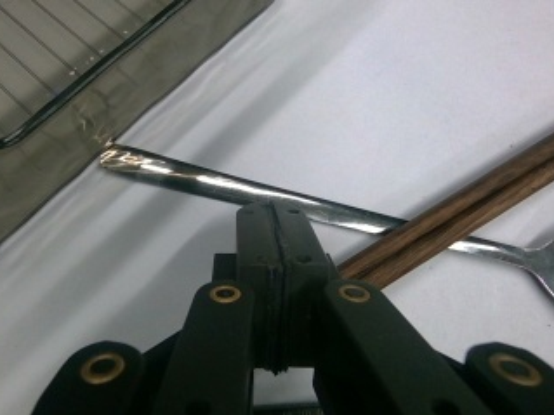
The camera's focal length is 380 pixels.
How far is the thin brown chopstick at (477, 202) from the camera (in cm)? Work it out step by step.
True size ≈ 1.1 cm
Endpoints: (467, 186), (488, 219)
Apparent size = √((488 - 467)² + (219 - 186)²) = 39 px
Distance from the camera = focal length × true size / apparent size = 380 × 1.1 / 39 = 10.7 cm
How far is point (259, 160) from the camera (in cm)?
12.3
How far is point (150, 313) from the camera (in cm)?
10.8
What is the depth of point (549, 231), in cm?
11.5
